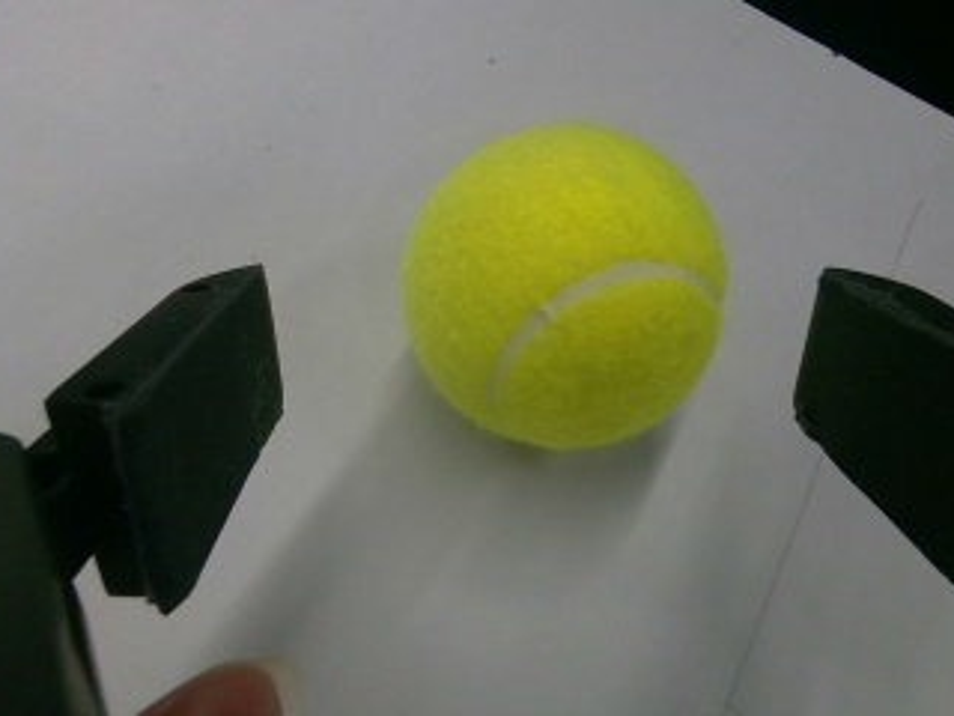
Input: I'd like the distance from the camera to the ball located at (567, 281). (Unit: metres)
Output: About 0.107 metres
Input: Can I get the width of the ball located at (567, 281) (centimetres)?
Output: About 6.1 centimetres
